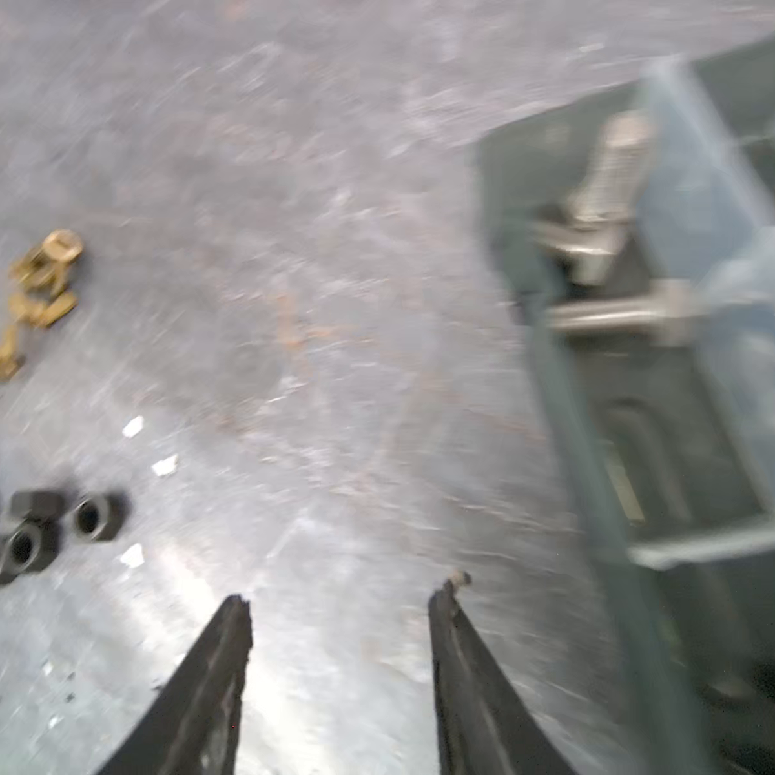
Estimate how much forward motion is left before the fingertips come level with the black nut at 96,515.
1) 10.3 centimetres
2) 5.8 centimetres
1) 10.3 centimetres
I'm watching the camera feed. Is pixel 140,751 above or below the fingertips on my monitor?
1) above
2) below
2) below
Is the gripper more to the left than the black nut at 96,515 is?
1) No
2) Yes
1) No
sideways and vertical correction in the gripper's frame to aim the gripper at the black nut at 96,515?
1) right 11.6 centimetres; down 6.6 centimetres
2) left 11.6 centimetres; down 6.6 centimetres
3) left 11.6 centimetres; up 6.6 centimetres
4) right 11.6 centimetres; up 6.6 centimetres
2) left 11.6 centimetres; down 6.6 centimetres
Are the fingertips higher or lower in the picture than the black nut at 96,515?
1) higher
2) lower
2) lower
